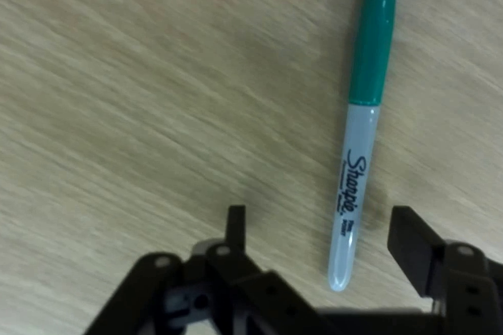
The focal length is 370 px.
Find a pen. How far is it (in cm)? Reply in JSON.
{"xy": [355, 166], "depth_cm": 15.6}
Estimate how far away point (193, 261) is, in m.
0.124
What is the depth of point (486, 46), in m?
0.150
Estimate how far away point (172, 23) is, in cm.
14.3
